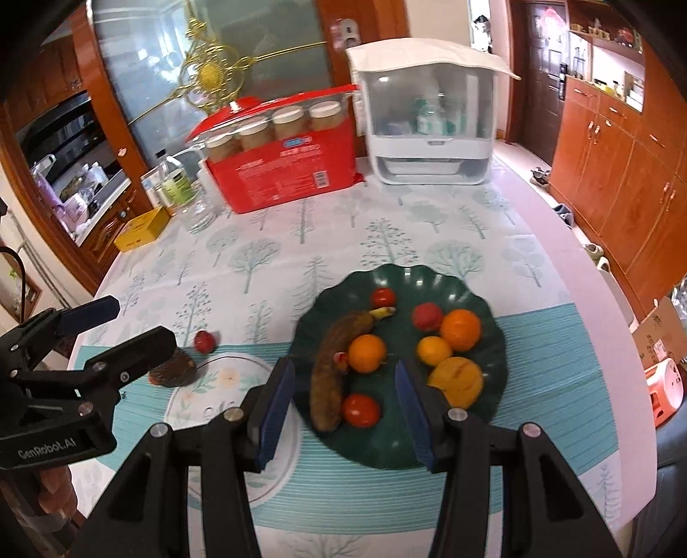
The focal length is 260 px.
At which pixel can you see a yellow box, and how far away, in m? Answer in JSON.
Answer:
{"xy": [142, 229], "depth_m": 0.532}

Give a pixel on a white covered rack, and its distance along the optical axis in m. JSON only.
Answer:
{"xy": [429, 129], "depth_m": 0.391}

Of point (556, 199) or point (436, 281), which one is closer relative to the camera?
point (436, 281)

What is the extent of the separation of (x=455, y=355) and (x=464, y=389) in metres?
0.067

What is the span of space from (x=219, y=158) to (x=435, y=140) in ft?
1.306

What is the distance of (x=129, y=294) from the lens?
0.447 meters

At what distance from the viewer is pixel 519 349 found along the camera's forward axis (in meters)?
0.262

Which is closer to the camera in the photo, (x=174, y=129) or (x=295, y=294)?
(x=295, y=294)

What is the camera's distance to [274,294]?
37.4cm

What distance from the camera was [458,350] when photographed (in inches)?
10.12

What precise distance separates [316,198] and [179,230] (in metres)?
0.366

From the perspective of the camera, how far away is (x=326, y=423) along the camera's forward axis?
221 millimetres

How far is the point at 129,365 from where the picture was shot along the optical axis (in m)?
0.084

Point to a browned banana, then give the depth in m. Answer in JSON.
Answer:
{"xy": [331, 377], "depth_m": 0.246}

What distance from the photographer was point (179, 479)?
0.056 metres

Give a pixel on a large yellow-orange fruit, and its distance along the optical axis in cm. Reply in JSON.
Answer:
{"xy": [456, 380], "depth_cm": 20.7}

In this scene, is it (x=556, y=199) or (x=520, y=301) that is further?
(x=556, y=199)

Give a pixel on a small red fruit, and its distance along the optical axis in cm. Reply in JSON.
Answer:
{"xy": [206, 341], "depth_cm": 31.7}

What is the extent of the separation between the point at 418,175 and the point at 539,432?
1.713ft

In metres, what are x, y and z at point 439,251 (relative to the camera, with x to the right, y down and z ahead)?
(0.144, -0.066, 0.374)

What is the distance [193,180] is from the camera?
585 millimetres

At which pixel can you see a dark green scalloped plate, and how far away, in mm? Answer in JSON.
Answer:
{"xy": [429, 274], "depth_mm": 320}

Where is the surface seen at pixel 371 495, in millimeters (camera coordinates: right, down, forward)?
(27, 195, 201)
